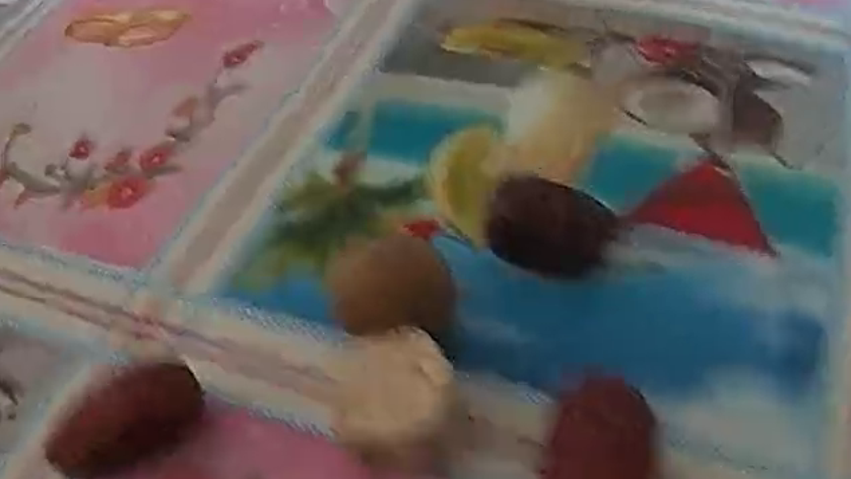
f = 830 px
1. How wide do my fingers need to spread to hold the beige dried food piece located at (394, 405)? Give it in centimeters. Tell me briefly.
2.0 centimetres
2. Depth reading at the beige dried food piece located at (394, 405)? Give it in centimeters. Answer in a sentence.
It's about 13.3 centimetres away.
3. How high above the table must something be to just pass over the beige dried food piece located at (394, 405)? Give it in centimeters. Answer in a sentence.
Its top is 1.6 centimetres up.
